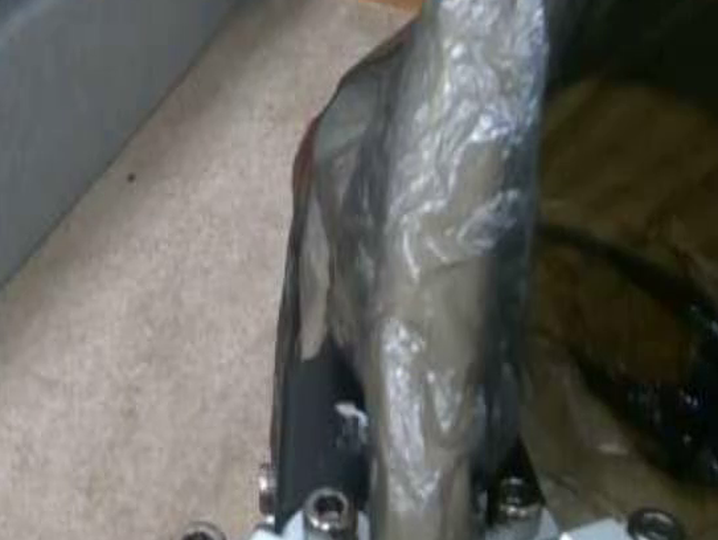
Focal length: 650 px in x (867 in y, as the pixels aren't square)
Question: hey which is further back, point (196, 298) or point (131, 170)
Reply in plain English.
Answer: As for point (196, 298) and point (131, 170), the farther away is point (131, 170).

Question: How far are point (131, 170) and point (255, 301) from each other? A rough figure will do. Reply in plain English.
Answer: The vector from point (131, 170) to point (255, 301) has a length of 22 cm.

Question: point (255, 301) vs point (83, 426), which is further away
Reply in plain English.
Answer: Given point (255, 301) and point (83, 426), the farther one from the lens is point (255, 301).

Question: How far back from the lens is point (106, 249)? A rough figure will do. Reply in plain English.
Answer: The distance from the camera to point (106, 249) comes out to 65 cm.

